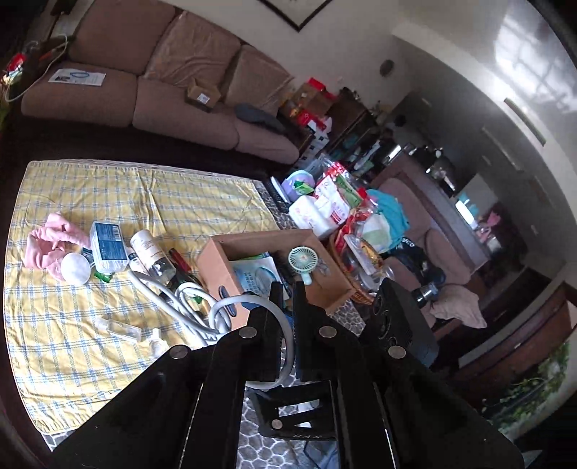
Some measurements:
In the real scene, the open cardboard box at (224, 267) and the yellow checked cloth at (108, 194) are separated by 31.7cm, point to point.
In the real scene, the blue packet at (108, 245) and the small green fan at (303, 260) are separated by 48.9cm, point to point.
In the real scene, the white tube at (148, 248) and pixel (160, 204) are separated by 17.6cm, point to point.
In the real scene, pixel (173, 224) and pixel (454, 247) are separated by 224.9cm, point to point.
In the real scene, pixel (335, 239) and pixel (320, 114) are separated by 194.1cm, point to point.
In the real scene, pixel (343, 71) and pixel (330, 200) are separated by 216.9cm, point to point.
